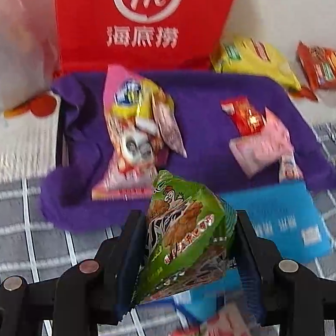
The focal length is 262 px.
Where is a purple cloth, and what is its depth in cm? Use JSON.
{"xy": [205, 106], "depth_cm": 38.2}
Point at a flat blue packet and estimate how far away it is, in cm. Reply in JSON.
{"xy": [282, 221], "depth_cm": 22.7}
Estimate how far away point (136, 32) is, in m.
0.314
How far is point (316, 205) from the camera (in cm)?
32.1
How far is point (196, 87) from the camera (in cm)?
39.2
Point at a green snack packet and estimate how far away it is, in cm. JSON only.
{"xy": [184, 251], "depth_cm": 8.7}
